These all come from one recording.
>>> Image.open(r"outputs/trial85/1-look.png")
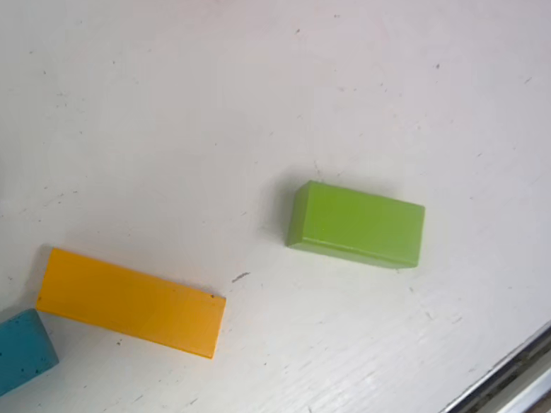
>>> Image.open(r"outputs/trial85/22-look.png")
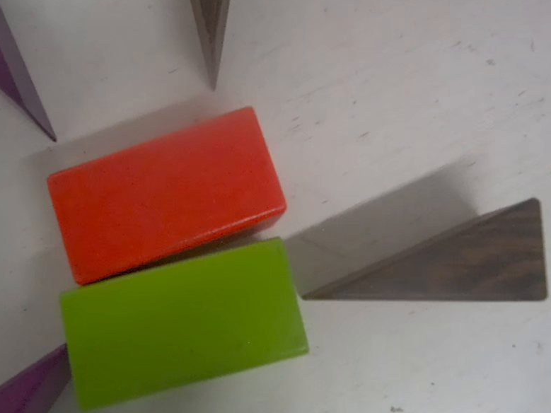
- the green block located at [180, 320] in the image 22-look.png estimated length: 6.0 cm
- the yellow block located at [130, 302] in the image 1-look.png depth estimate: 23.4 cm
